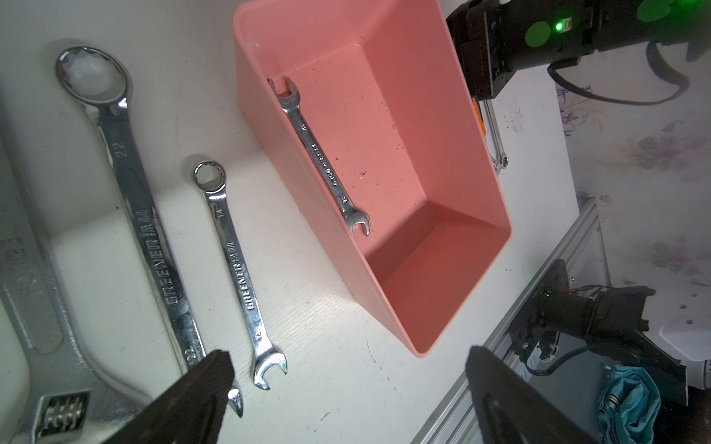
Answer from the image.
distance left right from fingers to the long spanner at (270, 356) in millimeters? left 67 millimetres
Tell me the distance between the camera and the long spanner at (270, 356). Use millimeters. 205 millimetres
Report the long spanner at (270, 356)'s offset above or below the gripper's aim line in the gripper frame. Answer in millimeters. down 100 millimetres
